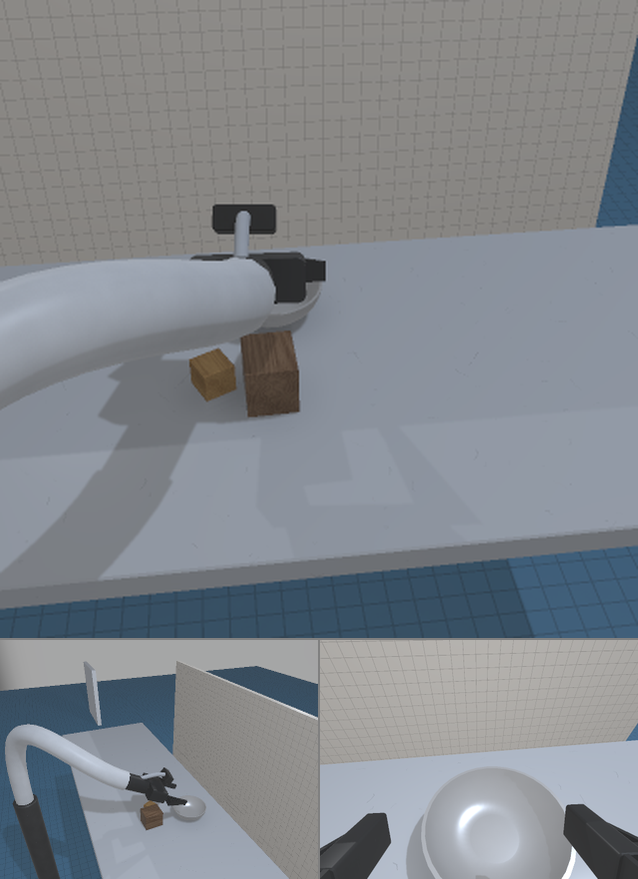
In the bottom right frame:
the bowl at <496, 828> depth:
6.9 inches
the surface at <594, 670> depth estimate:
17.8 inches
Distance (the surface at <418, 651>, the surface at <444, 823>):
15.1 inches
far object the surface at <358, 725> vs the surface at <494, 788>:
the surface at <358, 725>
z offset the surface at <607, 705> from the surface at <418, 651>:
5.9 inches
camera range to the surface at <444, 823>:
6.5 inches
